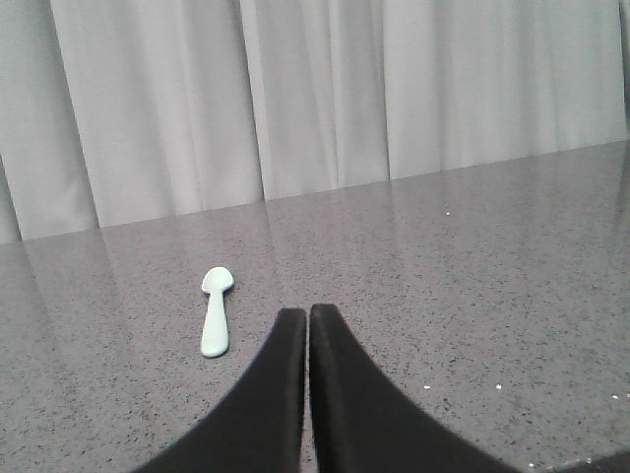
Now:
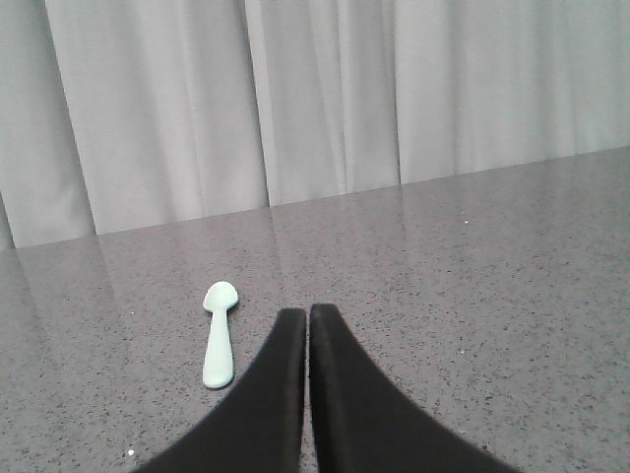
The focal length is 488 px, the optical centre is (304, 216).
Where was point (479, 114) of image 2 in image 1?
[465, 113]
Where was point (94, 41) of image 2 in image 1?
[98, 44]
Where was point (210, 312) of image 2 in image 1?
[207, 294]
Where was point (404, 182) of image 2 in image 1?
[392, 178]
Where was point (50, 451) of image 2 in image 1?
[65, 410]
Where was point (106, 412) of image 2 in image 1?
[114, 378]
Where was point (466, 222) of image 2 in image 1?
[447, 213]
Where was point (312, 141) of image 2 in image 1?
[305, 138]
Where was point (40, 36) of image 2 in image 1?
[47, 39]
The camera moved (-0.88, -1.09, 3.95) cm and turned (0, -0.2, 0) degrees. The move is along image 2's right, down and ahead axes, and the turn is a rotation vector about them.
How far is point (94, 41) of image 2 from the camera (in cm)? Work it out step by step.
Match in image 1: (98, 44)
Lens distortion: small
Corrected for the turn = (98, 44) rotated by (0, 0.2, 0) degrees = (100, 44)
Disparity in x = 100 - 94 = 6 px, too small to triangulate
Estimated depth ≈ 70.2 cm
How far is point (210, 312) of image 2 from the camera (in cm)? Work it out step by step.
Match in image 1: (207, 294)
Lens distortion: small
Corrected for the turn = (207, 294) rotated by (0, 0.2, 0) degrees = (209, 294)
Disparity in y = 294 - 312 = -18 px
Pixels from centre = 294 - 216 = 78 px
Depth = (focal length × move down - pixels from centre × move ahead) / disparity = (488 × (-1.09) - 78 × 3.95) / (-18) = (-531.92 - 308.1) / (-18) = -840.02 / (-18) = 46.7 cm
